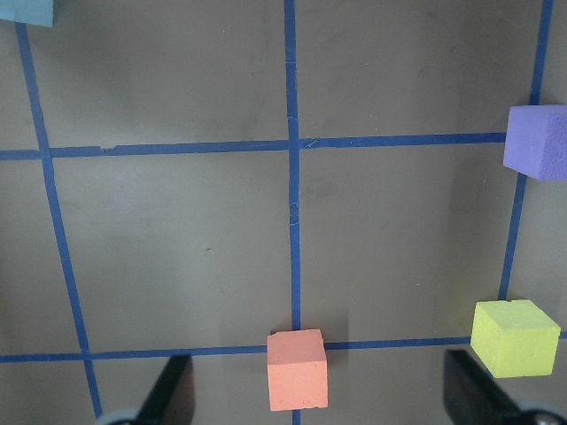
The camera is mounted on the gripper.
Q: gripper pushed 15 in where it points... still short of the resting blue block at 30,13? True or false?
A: false
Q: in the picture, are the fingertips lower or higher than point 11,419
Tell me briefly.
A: The fingertips are higher in the picture.
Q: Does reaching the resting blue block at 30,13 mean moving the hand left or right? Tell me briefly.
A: Easy: left.
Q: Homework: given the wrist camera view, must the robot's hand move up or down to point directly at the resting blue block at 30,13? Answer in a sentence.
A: Nudge it up.
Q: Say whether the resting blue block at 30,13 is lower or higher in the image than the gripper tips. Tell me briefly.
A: The resting blue block at 30,13 is higher in the image.
